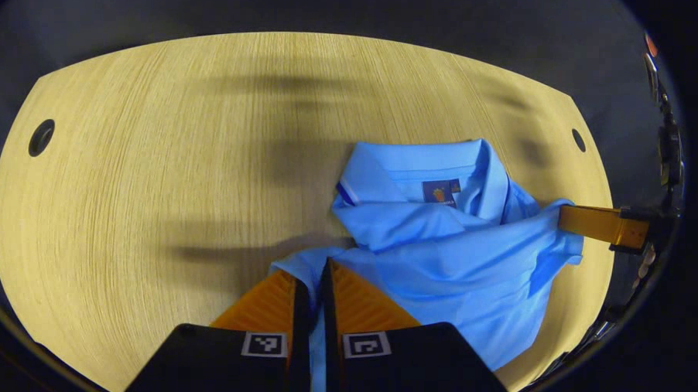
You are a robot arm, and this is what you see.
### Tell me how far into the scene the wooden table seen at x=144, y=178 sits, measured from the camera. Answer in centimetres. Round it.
16

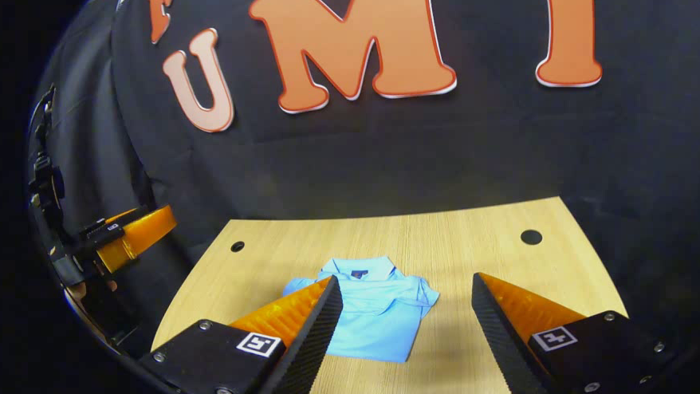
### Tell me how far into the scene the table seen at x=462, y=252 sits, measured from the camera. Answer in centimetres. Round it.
54

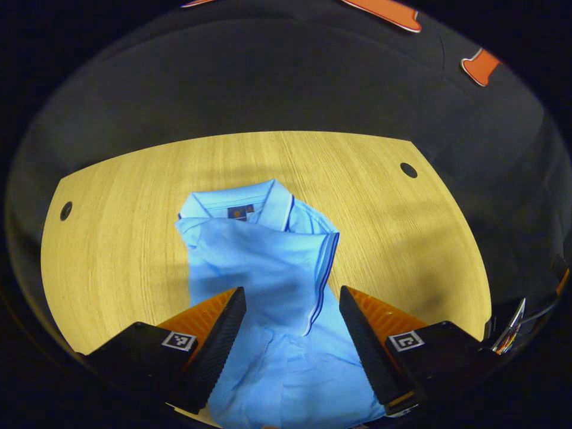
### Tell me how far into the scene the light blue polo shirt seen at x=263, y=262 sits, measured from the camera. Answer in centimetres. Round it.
24

